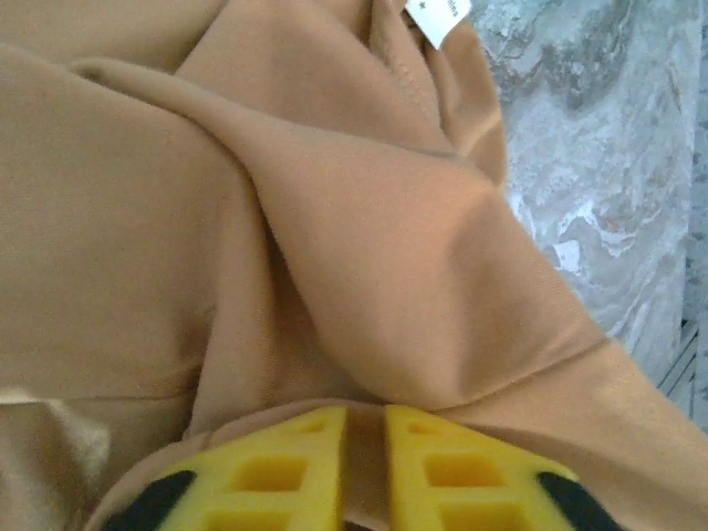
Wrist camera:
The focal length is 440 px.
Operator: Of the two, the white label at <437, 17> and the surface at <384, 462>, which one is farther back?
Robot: The white label at <437, 17>.
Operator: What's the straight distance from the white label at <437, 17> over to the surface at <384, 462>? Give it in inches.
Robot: 5.5 inches.
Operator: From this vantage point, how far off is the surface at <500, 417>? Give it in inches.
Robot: 3.5 inches.
